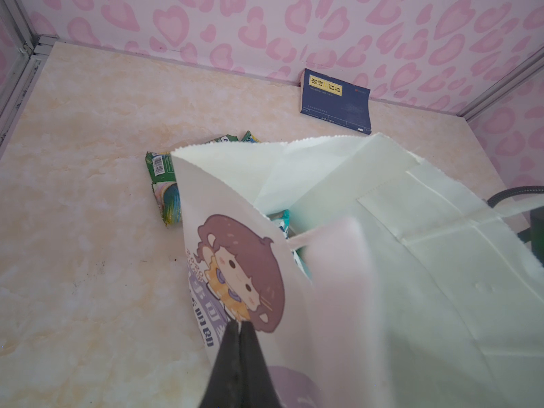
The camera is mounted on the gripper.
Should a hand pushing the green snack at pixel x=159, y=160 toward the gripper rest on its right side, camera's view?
no

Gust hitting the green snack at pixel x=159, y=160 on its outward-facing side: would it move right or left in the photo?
right

